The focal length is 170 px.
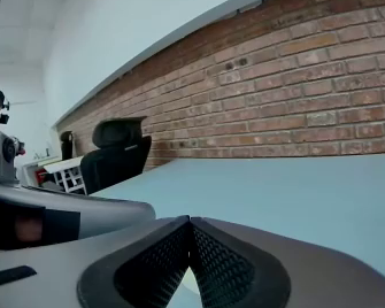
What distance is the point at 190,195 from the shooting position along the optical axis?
1.773ft

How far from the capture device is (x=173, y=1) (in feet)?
2.075

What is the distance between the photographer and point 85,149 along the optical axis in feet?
7.302

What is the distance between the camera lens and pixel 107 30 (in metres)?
1.021

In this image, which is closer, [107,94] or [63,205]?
[63,205]

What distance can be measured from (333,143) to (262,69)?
401 millimetres

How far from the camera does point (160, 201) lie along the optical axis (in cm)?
53.7

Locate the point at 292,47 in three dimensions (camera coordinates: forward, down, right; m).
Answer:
(0.531, -0.394, 0.385)

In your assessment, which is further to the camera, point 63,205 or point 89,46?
point 89,46

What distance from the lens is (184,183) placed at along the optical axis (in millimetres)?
651

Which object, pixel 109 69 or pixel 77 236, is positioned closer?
pixel 77 236

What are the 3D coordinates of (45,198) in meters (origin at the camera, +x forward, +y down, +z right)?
(0.067, 0.023, -0.068)

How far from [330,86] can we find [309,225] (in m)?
0.502

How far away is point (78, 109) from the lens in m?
2.080

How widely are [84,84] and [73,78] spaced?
1.202 ft

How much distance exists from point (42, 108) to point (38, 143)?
77.1 centimetres

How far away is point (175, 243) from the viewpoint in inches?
3.71

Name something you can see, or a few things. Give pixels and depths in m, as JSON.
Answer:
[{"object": "brick wall", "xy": [338, 89], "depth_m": 0.480}, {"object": "black chair", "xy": [114, 146], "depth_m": 0.818}]
